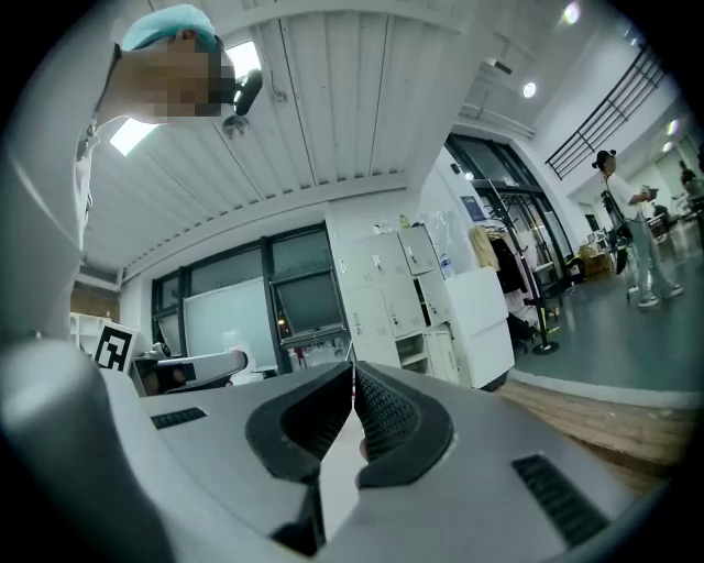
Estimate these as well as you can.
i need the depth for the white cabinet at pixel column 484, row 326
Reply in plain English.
Around 1.17 m.
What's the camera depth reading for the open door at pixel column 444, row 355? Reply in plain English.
1.08 m or so.
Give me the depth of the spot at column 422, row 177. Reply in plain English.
It's roughly 1.88 m from the lens.
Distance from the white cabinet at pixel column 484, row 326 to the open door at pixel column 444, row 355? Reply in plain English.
Approximately 0.48 m.
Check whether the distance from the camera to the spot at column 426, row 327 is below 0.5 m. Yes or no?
No.
